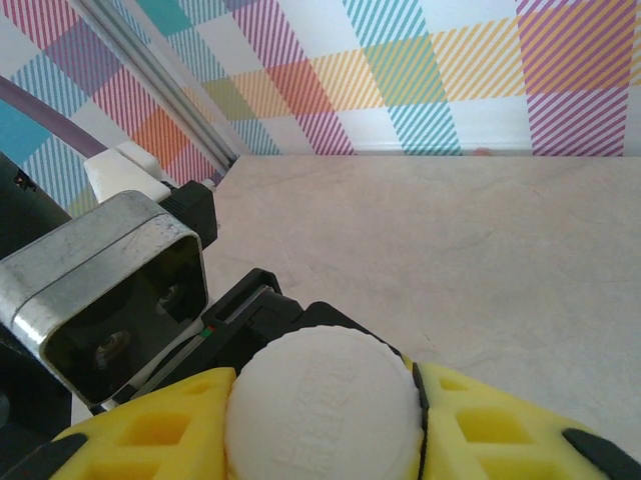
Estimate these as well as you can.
Of the spot at pixel column 80, row 83 and the spot at pixel column 157, row 145, nearest the camera position is the spot at pixel column 80, row 83.
Of the spot at pixel column 183, row 338 and the spot at pixel column 581, row 219, nearest the camera position is the spot at pixel column 183, row 338.
Of the spot at pixel column 128, row 280 and the spot at pixel column 425, row 361, nearest the camera position is the spot at pixel column 128, row 280.
In camera coordinates, the spot at pixel column 602, row 132 has a depth of 16.2 in.
As the crow flies, the spot at pixel column 80, row 83 to the spot at pixel column 183, row 338 is 26.5 in.
The estimated distance from the spot at pixel column 581, row 219 to the spot at pixel column 157, row 145 is 27.5 in.
